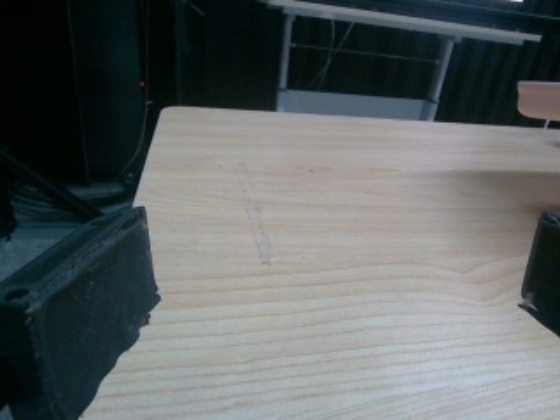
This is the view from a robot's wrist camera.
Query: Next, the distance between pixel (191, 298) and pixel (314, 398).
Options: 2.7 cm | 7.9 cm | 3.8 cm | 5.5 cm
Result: 7.9 cm
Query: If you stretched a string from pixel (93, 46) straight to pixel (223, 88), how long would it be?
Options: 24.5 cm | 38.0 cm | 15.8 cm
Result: 38.0 cm
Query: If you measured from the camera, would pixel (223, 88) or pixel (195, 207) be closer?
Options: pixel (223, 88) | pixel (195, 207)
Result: pixel (195, 207)
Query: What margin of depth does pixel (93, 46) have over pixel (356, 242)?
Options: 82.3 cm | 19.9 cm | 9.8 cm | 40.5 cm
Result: 82.3 cm
